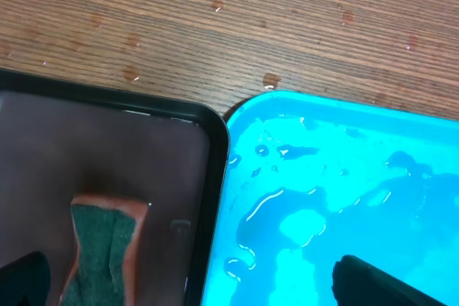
Pointing the TCP at the green sponge means moving it in the image down.
To grasp the green sponge, the jaws have to slide left.
In the gripper's forward direction, the gap from the tips to the green sponge measures 7.0 cm.
